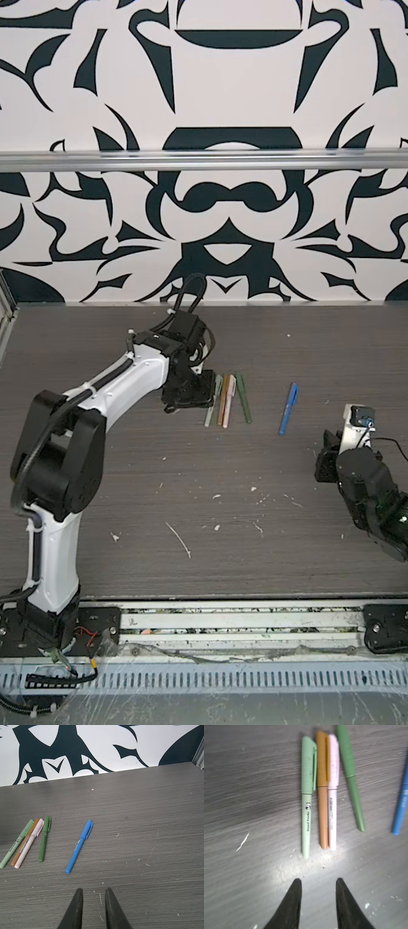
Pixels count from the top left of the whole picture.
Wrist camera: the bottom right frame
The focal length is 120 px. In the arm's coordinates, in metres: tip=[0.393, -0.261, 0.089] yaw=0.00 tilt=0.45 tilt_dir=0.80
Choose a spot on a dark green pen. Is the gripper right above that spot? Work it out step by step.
Dark green pen: pixel (351, 778)
Going straight down, the gripper lands at: (299, 850)
Offset right in the image ~ 0.069 m
Offset up in the image ~ 0.090 m
Image right, in the arm's axes = (cos(yaw), sin(yaw)) = (cos(0.00), sin(0.00)) = (1.000, 0.000)
Image up, in the arm's axes = (-sin(yaw), cos(yaw)) = (0.000, 1.000)
Move = offset right * image right + offset up * image up = 0.069 * (1.000, 0.000) + 0.090 * (0.000, 1.000) = (0.069, 0.090) m
Goal = tip + move = (0.393, -0.261) + (0.069, 0.090) = (0.462, -0.171) m
Distance to move = sqrt(0.069**2 + 0.090**2) = 0.113 m
Lined up (within 0.02 m)? 0.113 >= 0.02, so no
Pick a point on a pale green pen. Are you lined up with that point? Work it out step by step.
Pale green pen: pixel (306, 805)
Going straight down, the gripper lands at: (299, 850)
Offset right in the image ~ 0.008 m
Offset up in the image ~ 0.058 m
Image right, in the arm's axes = (cos(yaw), sin(yaw)) = (cos(0.00), sin(0.00)) = (1.000, 0.000)
Image up, in the arm's axes = (-sin(yaw), cos(yaw)) = (0.000, 1.000)
Move = offset right * image right + offset up * image up = 0.008 * (1.000, 0.000) + 0.058 * (0.000, 1.000) = (0.008, 0.058) m
Goal = tip + move = (0.393, -0.261) + (0.008, 0.058) = (0.401, -0.203) m
Distance to move = sqrt(0.008**2 + 0.058**2) = 0.059 m
Lined up (within 0.02 m)? 0.059 >= 0.02, so no
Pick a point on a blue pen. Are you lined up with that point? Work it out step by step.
Blue pen: pixel (405, 790)
Going straight down, the gripper lands at: (299, 850)
Offset right in the image ~ 0.174 m
Offset up in the image ~ 0.076 m
Image right, in the arm's axes = (cos(yaw), sin(yaw)) = (cos(0.00), sin(0.00)) = (1.000, 0.000)
Image up, in the arm's axes = (-sin(yaw), cos(yaw)) = (0.000, 1.000)
Move = offset right * image right + offset up * image up = 0.174 * (1.000, 0.000) + 0.076 * (0.000, 1.000) = (0.174, 0.076) m
Goal = tip + move = (0.393, -0.261) + (0.174, 0.076) = (0.567, -0.185) m
Distance to move = sqrt(0.174**2 + 0.076**2) = 0.190 m
Lined up (within 0.02 m)? 0.190 >= 0.02, so no
